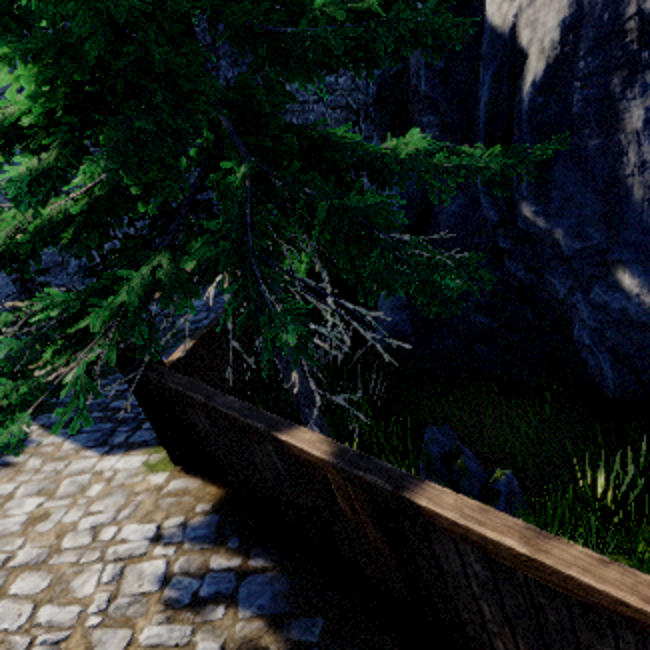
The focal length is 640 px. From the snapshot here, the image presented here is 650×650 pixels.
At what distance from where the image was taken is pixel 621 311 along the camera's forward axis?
672 cm

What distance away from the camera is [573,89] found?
6583 mm

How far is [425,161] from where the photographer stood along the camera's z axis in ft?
20.3

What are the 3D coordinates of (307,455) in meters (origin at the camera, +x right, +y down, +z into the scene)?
(-0.10, 0.84, 4.23)

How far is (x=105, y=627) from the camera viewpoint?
4990 mm

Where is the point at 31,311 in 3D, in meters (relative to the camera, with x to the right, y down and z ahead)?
(-2.96, -0.16, 6.66)

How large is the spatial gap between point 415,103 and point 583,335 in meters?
4.29

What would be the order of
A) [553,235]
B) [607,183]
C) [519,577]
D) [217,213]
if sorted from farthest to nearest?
1. [217,213]
2. [553,235]
3. [607,183]
4. [519,577]

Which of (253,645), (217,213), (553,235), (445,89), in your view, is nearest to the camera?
(253,645)

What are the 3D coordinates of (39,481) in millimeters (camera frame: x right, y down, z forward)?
(-3061, 1667, 7160)

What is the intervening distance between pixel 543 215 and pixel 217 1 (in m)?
3.99

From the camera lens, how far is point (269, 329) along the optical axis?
4134 millimetres

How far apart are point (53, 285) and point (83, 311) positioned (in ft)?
49.6

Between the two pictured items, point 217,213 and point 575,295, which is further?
point 217,213

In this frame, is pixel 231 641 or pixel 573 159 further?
pixel 573 159

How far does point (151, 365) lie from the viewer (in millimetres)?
6263

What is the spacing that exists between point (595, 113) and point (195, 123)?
170 inches

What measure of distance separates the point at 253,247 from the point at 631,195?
159 inches

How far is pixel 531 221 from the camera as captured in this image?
7092 millimetres

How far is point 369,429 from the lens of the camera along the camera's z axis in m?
8.08

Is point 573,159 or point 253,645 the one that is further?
point 573,159

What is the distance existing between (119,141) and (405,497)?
2.84 metres

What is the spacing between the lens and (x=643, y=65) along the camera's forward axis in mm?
6157
